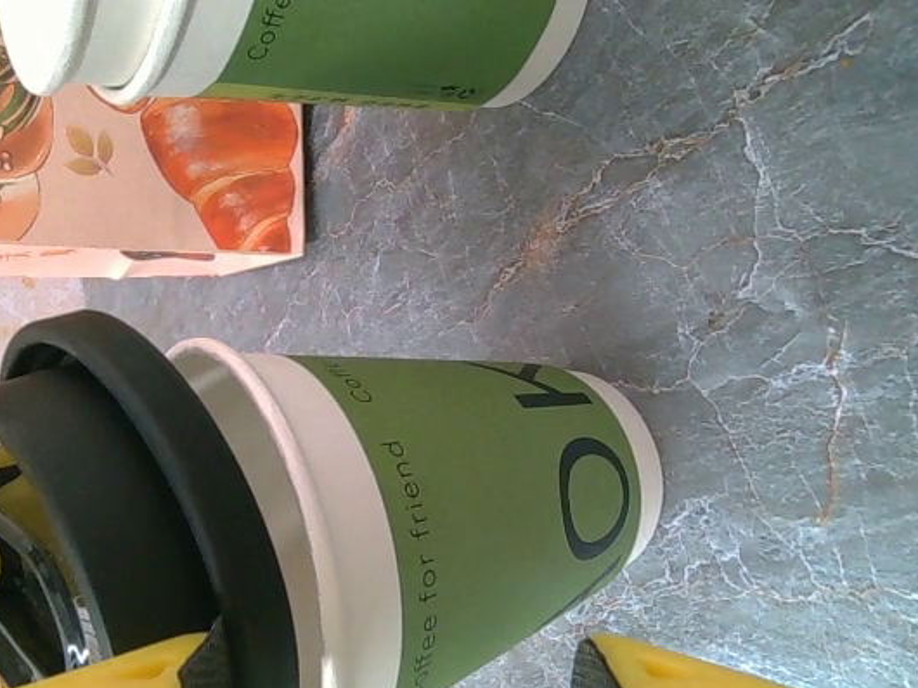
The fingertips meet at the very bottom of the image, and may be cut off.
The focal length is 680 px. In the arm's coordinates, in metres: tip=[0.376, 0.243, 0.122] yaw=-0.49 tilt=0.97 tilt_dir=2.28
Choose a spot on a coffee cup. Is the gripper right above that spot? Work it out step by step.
Coffee cup: pixel (484, 520)
Spot straight below the gripper: (771, 523)
Error right in the picture ≈ -0.014 m
Error up in the picture ≈ 0.012 m
Picture right, in the arm's axes = (cos(yaw), sin(yaw)) = (cos(-0.49), sin(-0.49)) = (0.882, -0.471)
Picture up, in the arm's axes = (-sin(yaw), cos(yaw)) = (0.471, 0.882)
Move = error right · picture right + error up · picture up = -0.014 · (0.882, -0.471) + 0.012 · (0.471, 0.882) = (-0.007, 0.017) m
New position = tip + move = (0.376, 0.243) + (-0.007, 0.017) = (0.369, 0.260) m
Distance to move = √((-0.007)² + 0.017²) = 0.018 m
Lined up (within 0.02 m)? 0.018 < 0.02, so yes
